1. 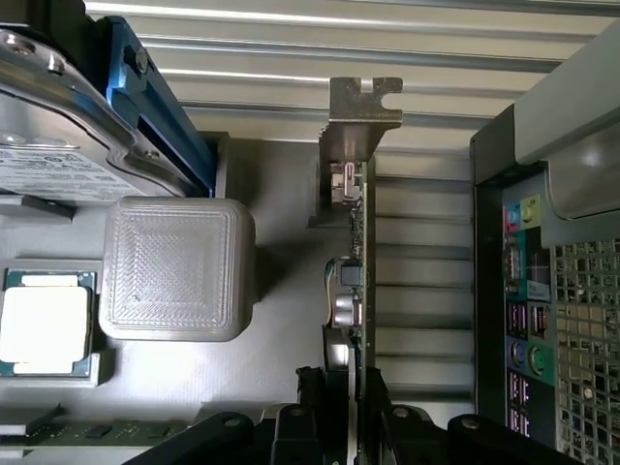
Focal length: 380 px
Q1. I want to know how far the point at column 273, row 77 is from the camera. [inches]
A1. 9.0 in.

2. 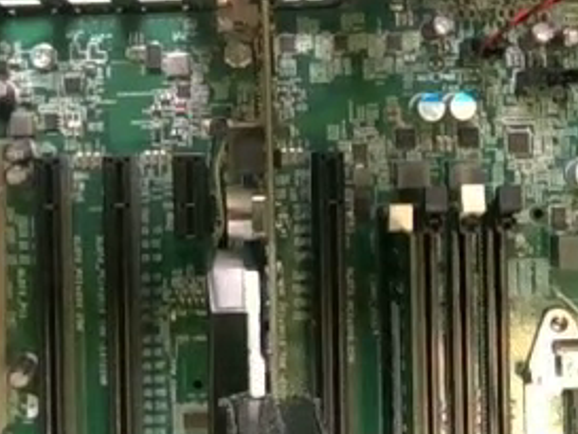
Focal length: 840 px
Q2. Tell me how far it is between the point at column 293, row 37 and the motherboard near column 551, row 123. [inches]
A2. 3.2 in.

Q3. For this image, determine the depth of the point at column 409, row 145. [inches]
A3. 9.9 in.

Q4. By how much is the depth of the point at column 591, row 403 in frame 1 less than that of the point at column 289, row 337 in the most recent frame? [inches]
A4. 4.6 in.

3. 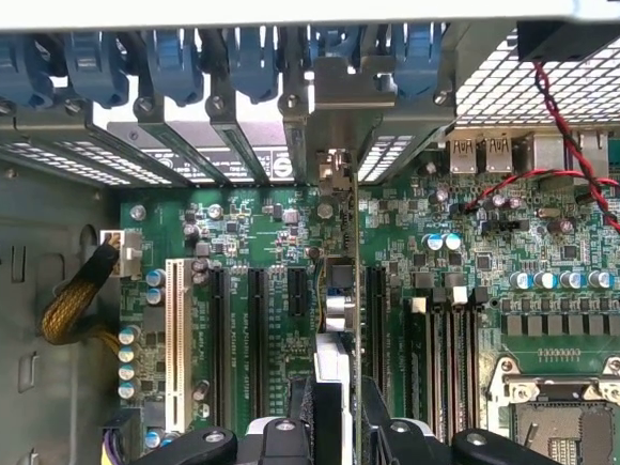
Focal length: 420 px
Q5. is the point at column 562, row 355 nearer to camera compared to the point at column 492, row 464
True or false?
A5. False.

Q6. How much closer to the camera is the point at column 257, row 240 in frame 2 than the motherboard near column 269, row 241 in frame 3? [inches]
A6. 1.5 in.

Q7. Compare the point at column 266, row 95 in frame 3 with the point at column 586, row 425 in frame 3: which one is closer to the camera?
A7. The point at column 266, row 95 in frame 3.

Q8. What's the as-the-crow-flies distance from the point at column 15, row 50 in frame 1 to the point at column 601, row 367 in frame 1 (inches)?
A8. 7.5 in.

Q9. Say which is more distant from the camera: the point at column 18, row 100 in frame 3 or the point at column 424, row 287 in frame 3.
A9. The point at column 424, row 287 in frame 3.

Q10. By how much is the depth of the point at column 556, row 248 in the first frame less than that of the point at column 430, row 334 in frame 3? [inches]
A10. 1.6 in.

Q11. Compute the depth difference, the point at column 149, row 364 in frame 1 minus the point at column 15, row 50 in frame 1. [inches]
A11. 5.2 in.

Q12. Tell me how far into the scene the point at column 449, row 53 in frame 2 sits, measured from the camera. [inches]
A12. 9.9 in.

